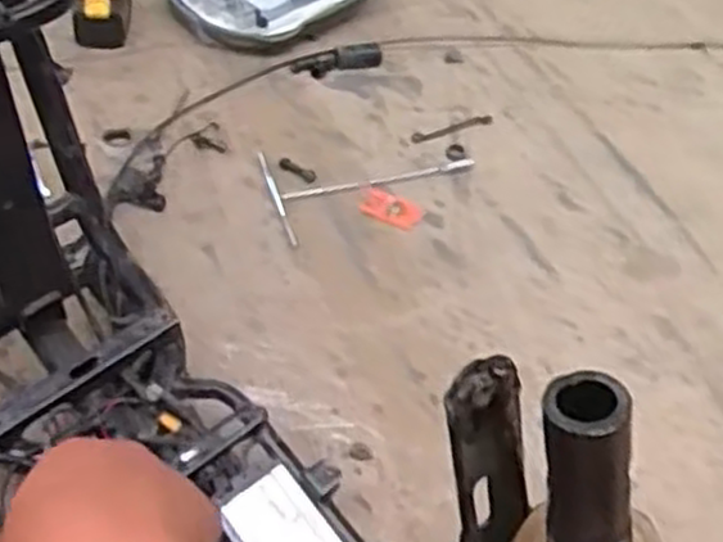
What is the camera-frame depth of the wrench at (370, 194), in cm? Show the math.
Edges: (258, 172), (475, 161)
Real size across the view ≈ 29.0 cm
Apparent size = √((475 - 258)² + (172 - 161)²) = 217 px
Focal length ≈ 940 px
Depth = focal length × real size / apparent size = 940 × 29.0 / 217 = 125.6 cm
